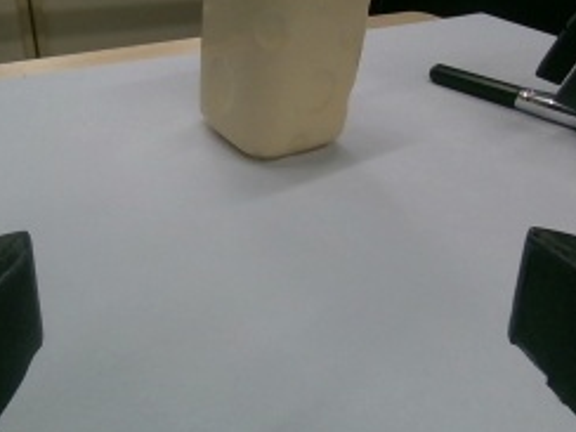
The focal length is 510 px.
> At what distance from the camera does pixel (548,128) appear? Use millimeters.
~426 millimeters
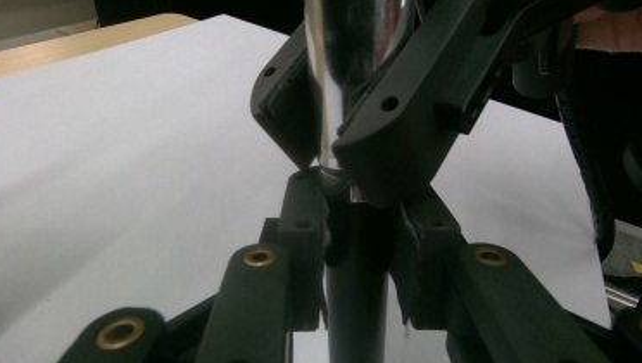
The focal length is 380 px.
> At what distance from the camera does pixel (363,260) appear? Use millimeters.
~88 millimeters
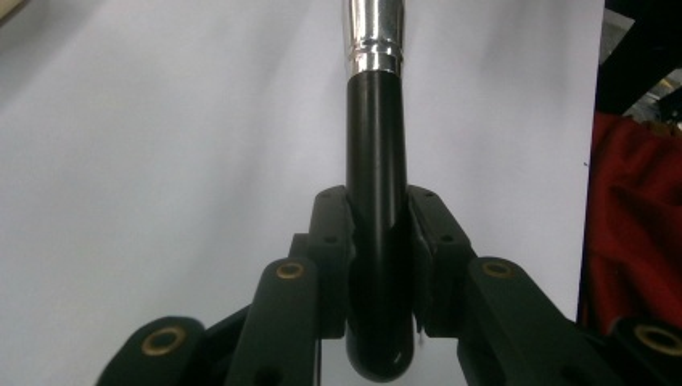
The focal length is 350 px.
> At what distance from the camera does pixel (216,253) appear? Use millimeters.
~141 millimeters
